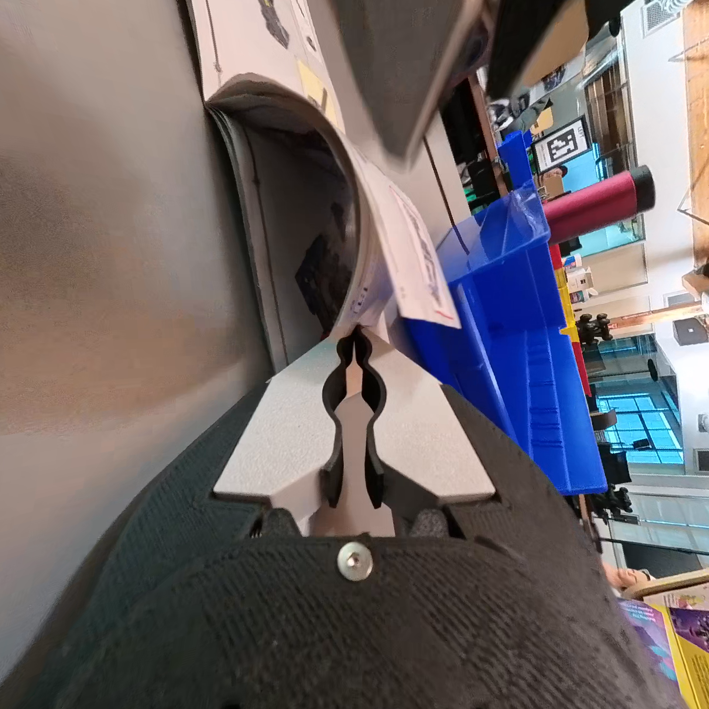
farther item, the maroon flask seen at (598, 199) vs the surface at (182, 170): the maroon flask seen at (598, 199)
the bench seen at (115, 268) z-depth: 9 cm
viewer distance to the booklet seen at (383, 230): 10 cm
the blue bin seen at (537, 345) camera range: 42 cm
